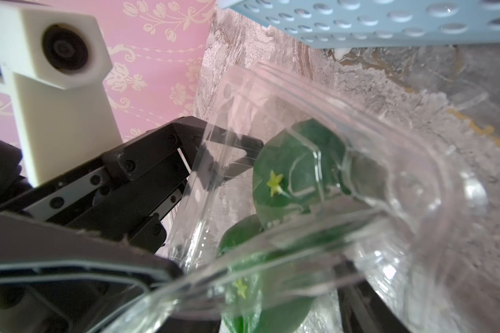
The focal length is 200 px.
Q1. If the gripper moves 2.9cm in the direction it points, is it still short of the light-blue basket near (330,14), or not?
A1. Yes

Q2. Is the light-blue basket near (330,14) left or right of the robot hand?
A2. Right

